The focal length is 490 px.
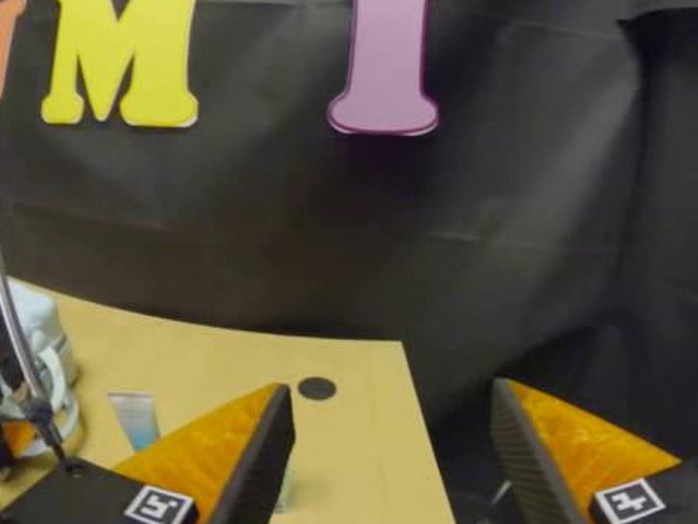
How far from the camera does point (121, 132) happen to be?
728 millimetres

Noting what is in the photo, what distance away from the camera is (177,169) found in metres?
0.74

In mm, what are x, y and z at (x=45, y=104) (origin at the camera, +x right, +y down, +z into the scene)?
(-537, -293, 680)

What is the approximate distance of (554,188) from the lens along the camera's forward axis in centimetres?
72.7

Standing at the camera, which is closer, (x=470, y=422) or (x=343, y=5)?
(x=343, y=5)

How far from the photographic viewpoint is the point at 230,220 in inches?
30.07

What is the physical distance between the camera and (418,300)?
31.30 inches

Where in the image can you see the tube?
(133, 416)

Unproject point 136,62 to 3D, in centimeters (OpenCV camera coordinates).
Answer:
(-35.6, -35.9, 67.8)

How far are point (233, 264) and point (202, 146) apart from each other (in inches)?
8.85

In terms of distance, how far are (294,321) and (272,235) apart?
0.575ft

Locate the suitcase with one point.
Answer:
(45, 343)

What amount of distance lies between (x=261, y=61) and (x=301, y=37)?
7.4 cm

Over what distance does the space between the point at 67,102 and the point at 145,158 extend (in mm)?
195

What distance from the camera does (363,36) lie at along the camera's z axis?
640 mm

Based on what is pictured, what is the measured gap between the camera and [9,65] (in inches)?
25.16

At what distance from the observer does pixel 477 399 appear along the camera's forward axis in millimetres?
870
